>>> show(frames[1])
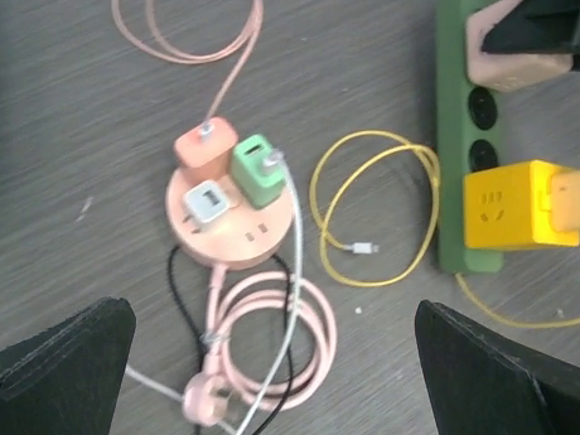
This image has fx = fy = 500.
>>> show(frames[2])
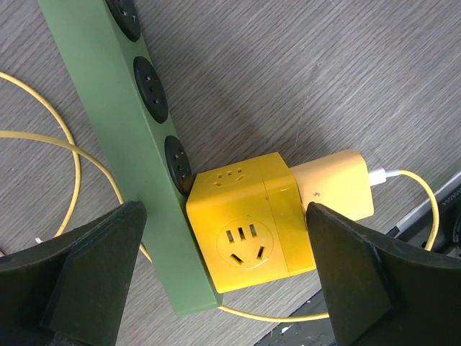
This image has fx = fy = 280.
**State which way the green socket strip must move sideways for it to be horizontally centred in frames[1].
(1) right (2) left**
(2) left

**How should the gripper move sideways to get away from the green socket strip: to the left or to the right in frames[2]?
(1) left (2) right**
(2) right

